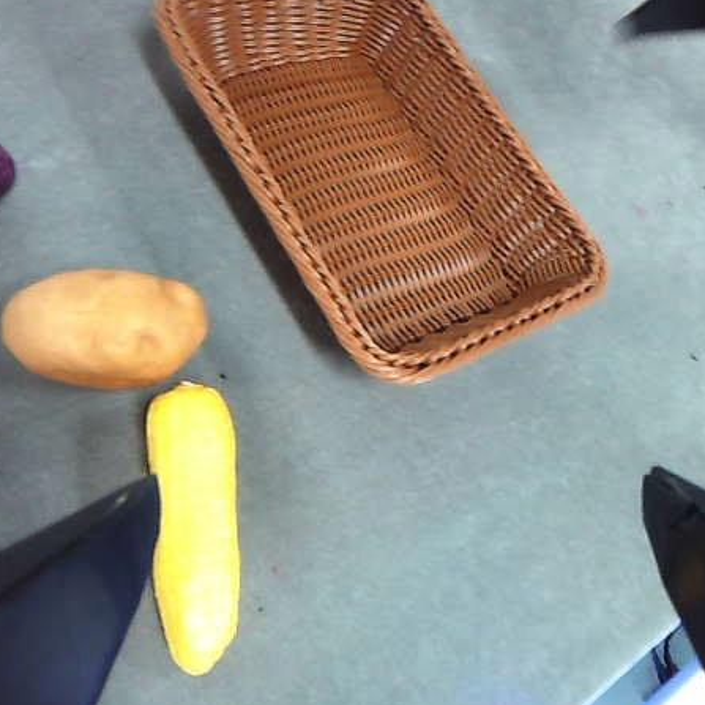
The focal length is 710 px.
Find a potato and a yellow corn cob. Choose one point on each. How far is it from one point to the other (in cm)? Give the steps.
Potato: pixel (96, 328), depth ~ 34.0 cm
Yellow corn cob: pixel (191, 431), depth ~ 34.8 cm
Offset across the image ~ 6.5 cm
Depth offset = 34.8 - 34.0 = 0.8 cm
Straight-line distance = sqrt(offset across the image**2 + depth offset**2) = sqrt(6.5**2 + 0.8**2) = 6.5 cm
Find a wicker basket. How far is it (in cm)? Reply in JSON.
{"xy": [429, 234], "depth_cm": 50.1}
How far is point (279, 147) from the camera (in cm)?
49.6
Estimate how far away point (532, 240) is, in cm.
49.0
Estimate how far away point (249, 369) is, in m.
0.418
